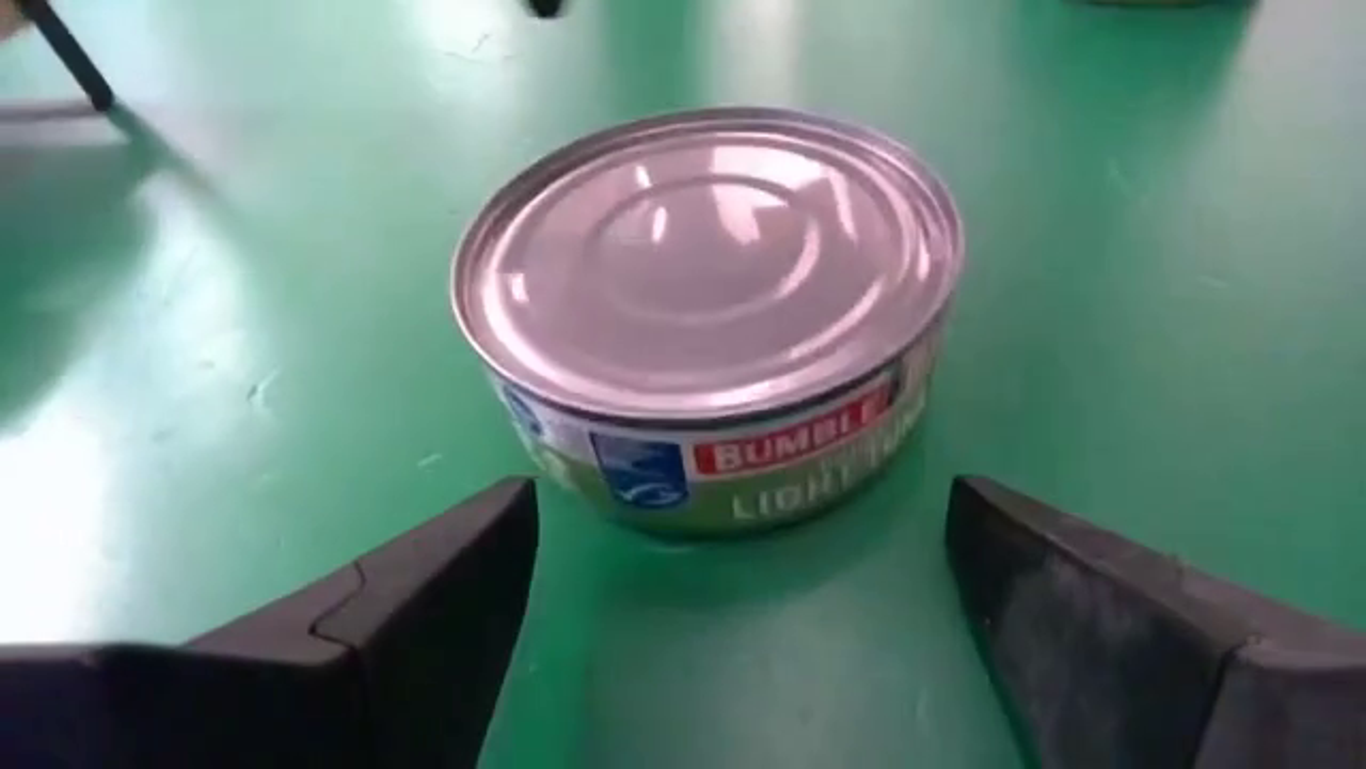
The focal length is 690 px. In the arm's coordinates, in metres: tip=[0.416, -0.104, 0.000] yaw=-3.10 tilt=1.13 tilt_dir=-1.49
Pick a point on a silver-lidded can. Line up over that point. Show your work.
Silver-lidded can: pixel (709, 265)
Where the gripper would land: (752, 511)
Gap right in the image: about -0.004 m
Gap up in the image: about 0.026 m
Image right, in the arm's axes = (cos(yaw), sin(yaw)) = (cos(-3.10), sin(-3.10)) = (-0.999, -0.042)
Image up, in the arm's axes = (-sin(yaw), cos(yaw)) = (0.042, -0.999)
Move = gap right * image right + gap up * image up = -0.004 * (-0.999, -0.042) + 0.026 * (0.042, -0.999) = (0.005, -0.026) m
Goal = tip + move = (0.416, -0.104) + (0.005, -0.026) = (0.421, -0.130) m
Distance to move = sqrt(0.005^2 + (-0.026)^2) = 0.026 m
Lined up before moving (within 0.02 m)? 0.026 >= 0.02, so no
